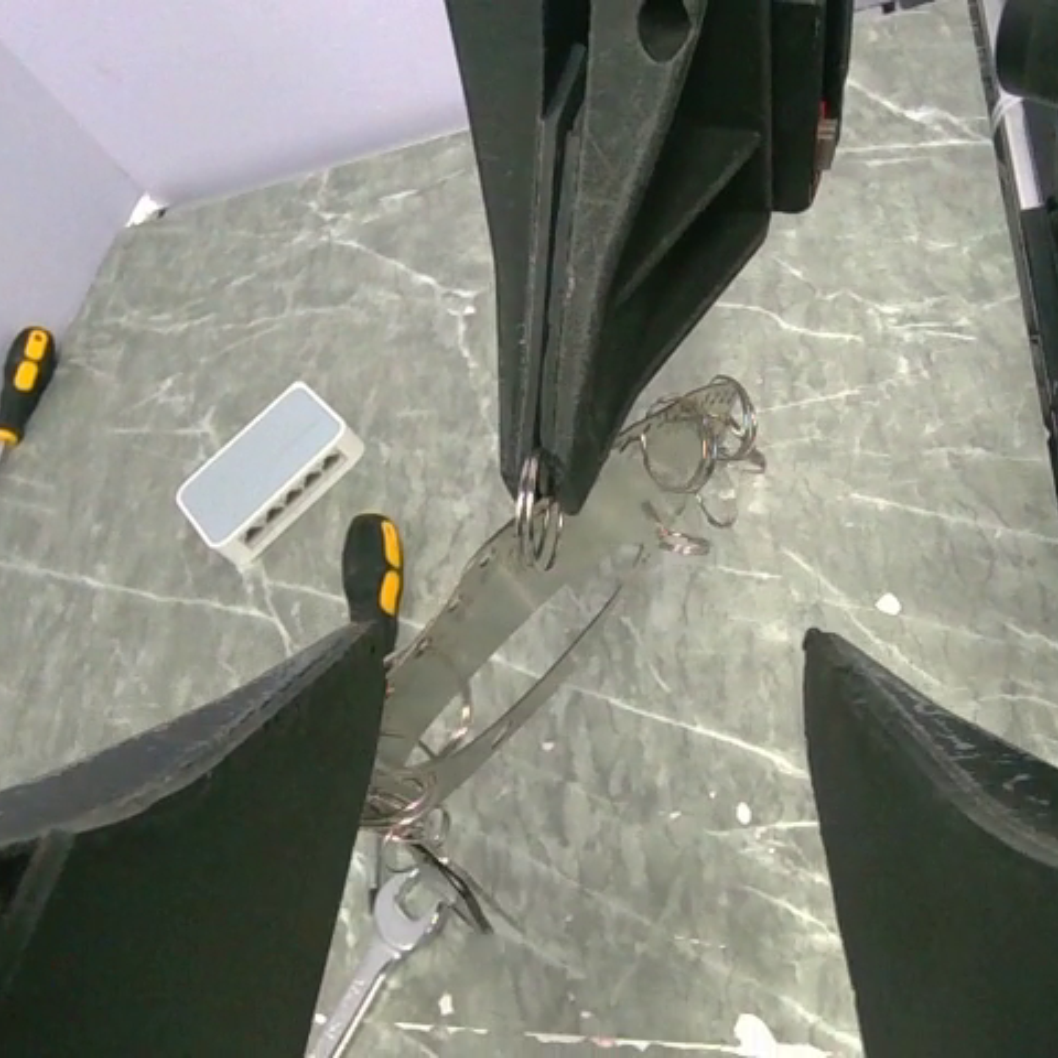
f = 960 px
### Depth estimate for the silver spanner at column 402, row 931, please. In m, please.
0.397 metres.

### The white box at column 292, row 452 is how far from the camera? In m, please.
0.555 metres.

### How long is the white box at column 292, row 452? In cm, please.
10.4 centimetres.

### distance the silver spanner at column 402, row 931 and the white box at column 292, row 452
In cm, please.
28.5 centimetres.

